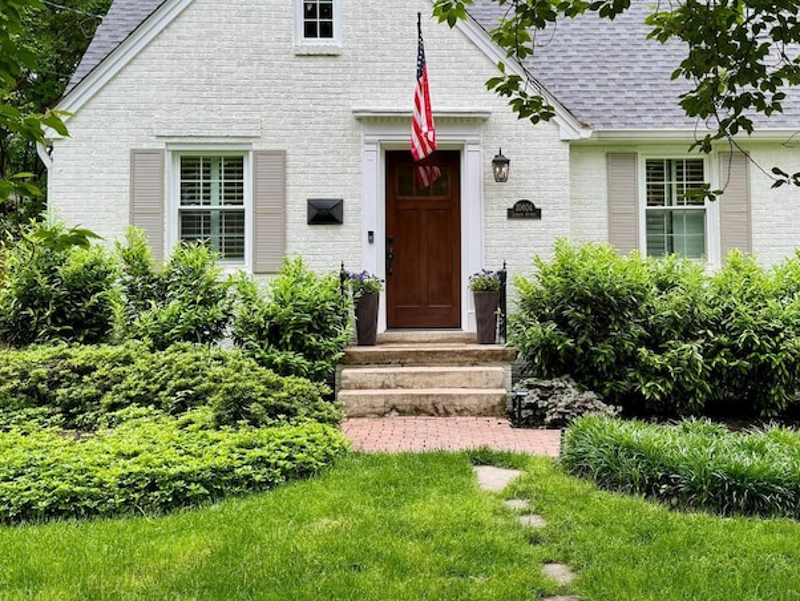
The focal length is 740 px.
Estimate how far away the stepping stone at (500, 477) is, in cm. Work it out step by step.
Edge pixels: (473, 468), (520, 474)
Actual size ≈ 34.2 cm
Apparent size = √((520 − 473)² + (474 − 468)²) = 47 px
Distance = focal length × actual size ÷ apparent size = 740 × 34.2 ÷ 47 = 538.5 cm
